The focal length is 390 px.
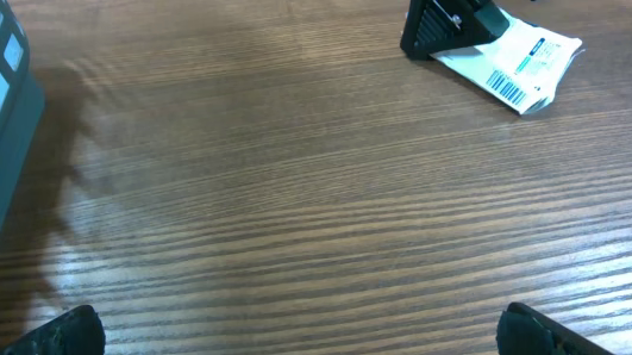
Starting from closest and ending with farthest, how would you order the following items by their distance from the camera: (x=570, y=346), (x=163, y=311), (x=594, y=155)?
(x=570, y=346) < (x=163, y=311) < (x=594, y=155)

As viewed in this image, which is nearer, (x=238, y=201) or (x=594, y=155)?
(x=238, y=201)

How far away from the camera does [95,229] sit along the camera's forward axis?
0.23m

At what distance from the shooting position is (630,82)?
1.003 feet

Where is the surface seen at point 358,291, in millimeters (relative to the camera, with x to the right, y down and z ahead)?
(23, 63, 213)

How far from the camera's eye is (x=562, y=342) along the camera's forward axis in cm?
7.4

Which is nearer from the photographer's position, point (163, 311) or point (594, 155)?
point (163, 311)

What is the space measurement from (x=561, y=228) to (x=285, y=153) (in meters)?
0.18

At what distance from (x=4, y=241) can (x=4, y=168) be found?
0.142ft

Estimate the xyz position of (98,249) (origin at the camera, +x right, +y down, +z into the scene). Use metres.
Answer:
(-0.128, 0.042, 0.220)

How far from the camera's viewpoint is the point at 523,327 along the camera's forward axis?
0.277ft

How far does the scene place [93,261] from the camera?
0.22 metres

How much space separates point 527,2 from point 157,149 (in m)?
0.34

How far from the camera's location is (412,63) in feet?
1.01

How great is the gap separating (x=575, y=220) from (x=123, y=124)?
0.998ft

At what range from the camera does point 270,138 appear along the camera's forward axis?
0.27 metres

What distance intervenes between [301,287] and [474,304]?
0.10 meters

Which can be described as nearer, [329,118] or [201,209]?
[201,209]

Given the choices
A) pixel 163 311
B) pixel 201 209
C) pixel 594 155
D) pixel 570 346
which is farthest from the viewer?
pixel 594 155

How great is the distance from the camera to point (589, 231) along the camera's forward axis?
0.780 ft

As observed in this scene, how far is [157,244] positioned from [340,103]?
158mm

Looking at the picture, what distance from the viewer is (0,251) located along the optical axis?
216mm

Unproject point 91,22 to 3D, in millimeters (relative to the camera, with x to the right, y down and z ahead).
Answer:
(-191, -132, 323)
